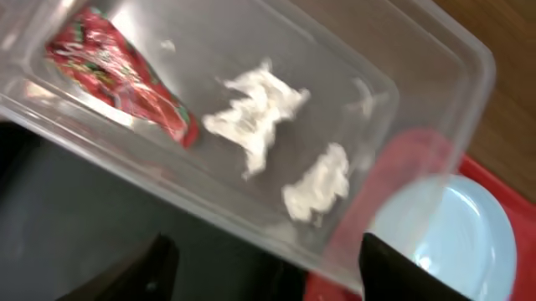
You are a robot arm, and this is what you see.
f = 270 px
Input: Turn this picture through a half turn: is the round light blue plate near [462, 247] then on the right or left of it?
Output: left
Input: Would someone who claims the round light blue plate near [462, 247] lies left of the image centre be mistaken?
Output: yes
